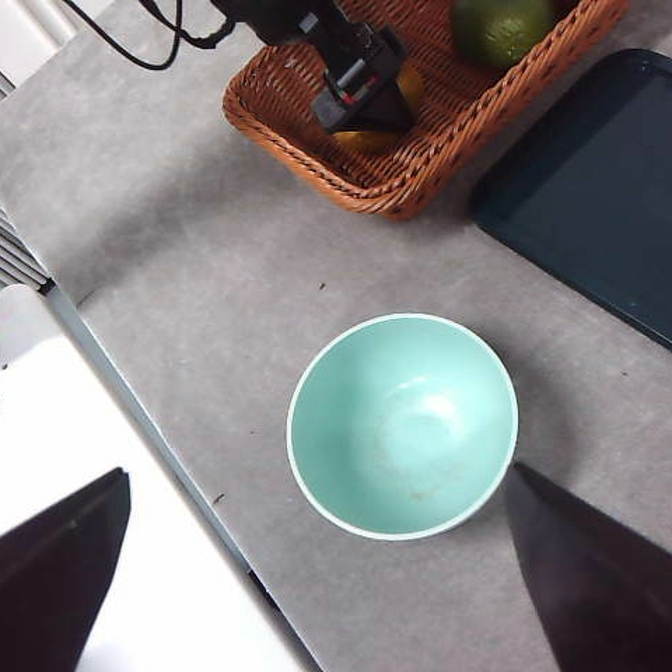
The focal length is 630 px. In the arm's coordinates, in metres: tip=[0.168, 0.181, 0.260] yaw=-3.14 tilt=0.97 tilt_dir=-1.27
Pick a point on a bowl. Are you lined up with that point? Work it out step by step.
Bowl: at (402, 422)
Where the gripper would land, going straight down: (502, 625)
Error right in the picture ≈ -0.041 m
Error up in the picture ≈ 0.110 m
Picture right, in the arm's axes = (cos(yaw), sin(yaw)) = (cos(-3.14), sin(-3.14)) = (-1.000, -0.002)
Picture up, in the arm's axes = (-sin(yaw), cos(yaw)) = (0.002, -1.000)
Move = error right * picture right + error up * picture up = -0.041 * (-1.000, -0.002) + 0.110 * (0.002, -1.000) = (0.041, -0.110) m
New position = tip + move = (0.168, 0.181) + (0.041, -0.110) = (0.209, 0.071) m
Distance to move = sqrt(0.041^2 + (-0.110)^2) = 0.117 m
Lined up (within 0.02 m)? 0.117 >= 0.02, so no
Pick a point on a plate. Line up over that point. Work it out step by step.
Plate: at (643, 212)
Where the gripper would land, going straight down: (502, 625)
Error right in the picture ≈ 0.113 m
Error up in the picture ≈ 0.219 m
Picture right, in the arm's axes = (cos(yaw), sin(yaw)) = (cos(-3.14), sin(-3.14)) = (-1.000, -0.002)
Picture up, in the arm's axes = (-sin(yaw), cos(yaw)) = (0.002, -1.000)
Move = error right * picture right + error up * picture up = 0.113 * (-1.000, -0.002) + 0.219 * (0.002, -1.000) = (-0.113, -0.219) m
New position = tip + move = (0.168, 0.181) + (-0.113, -0.219) = (0.055, -0.038) m
Distance to move = sqrt((-0.113)^2 + (-0.219)^2) = 0.246 m
Lined up already (within 0.02 m)? 0.246 >= 0.02, so no
